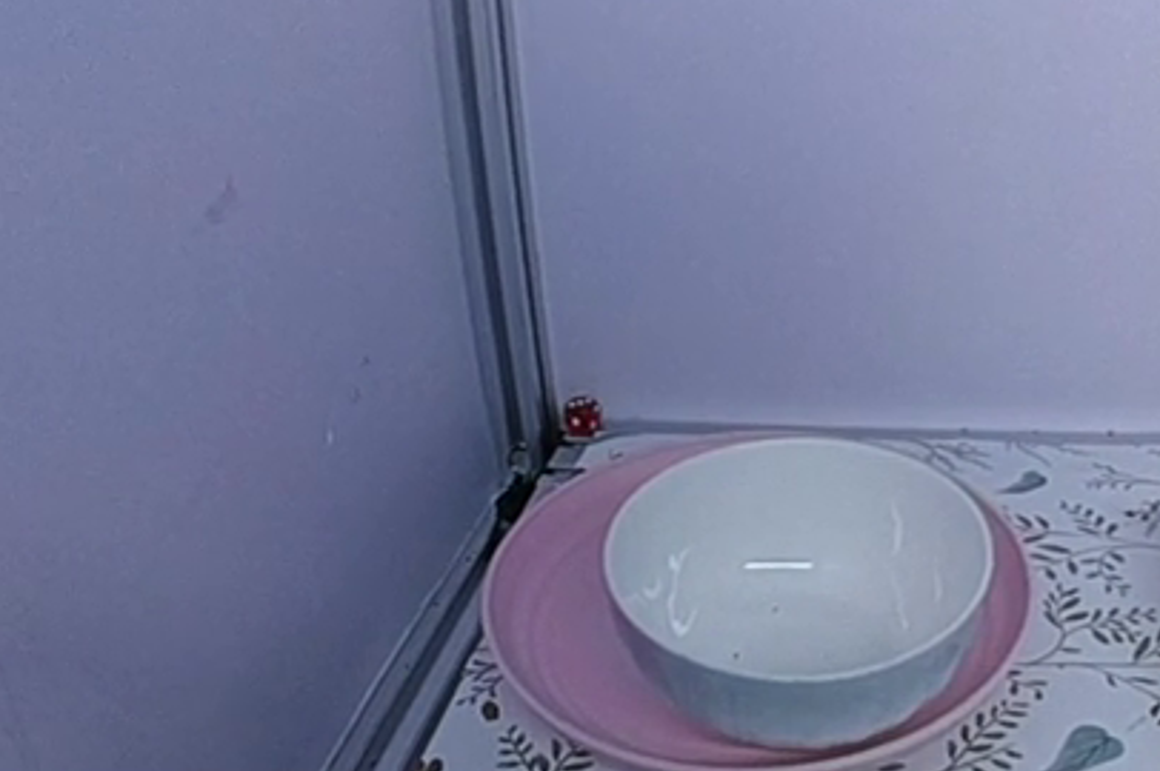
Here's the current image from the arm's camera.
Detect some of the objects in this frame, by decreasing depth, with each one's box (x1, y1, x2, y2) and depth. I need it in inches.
- small red dice: [563, 394, 603, 440], 21.1 in
- white bowl: [603, 437, 994, 748], 12.7 in

